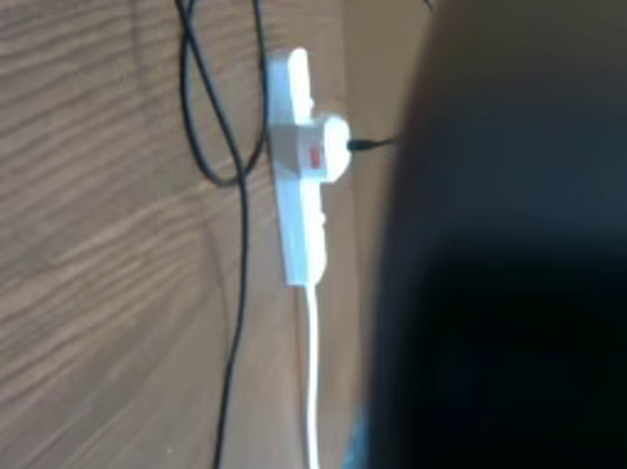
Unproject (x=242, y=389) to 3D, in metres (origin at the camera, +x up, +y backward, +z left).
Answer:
(-0.112, -0.603, 0.048)

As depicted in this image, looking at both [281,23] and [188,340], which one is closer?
[188,340]

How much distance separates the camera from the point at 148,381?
1.490 ft

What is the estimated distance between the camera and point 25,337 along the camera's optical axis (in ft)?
1.129

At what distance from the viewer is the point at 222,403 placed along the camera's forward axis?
22.22 inches

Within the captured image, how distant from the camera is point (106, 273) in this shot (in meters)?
0.409

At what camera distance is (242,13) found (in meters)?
0.609

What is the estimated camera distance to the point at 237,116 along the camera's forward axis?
595mm

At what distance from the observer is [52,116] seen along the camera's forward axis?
0.364 metres

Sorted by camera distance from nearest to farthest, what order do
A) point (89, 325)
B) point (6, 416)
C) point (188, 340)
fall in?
point (6, 416), point (89, 325), point (188, 340)

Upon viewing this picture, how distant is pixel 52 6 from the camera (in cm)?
36.4

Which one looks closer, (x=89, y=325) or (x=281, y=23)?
(x=89, y=325)

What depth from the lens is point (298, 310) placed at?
29.95 inches

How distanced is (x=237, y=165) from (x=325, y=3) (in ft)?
1.193

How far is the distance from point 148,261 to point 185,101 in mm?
106

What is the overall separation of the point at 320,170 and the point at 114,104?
0.272 m

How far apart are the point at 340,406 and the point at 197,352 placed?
1.455ft

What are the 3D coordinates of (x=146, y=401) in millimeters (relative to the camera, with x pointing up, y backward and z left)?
(-89, -451, 86)

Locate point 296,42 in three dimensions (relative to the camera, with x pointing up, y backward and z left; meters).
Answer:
(0.180, -0.763, 0.013)

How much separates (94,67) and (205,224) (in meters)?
0.158

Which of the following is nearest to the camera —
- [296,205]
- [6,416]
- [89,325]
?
[6,416]

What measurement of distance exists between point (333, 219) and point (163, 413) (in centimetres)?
46.4
